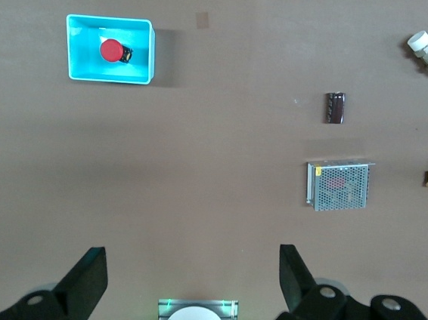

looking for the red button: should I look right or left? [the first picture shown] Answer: left
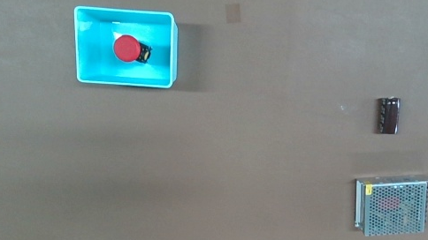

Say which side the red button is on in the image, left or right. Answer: left
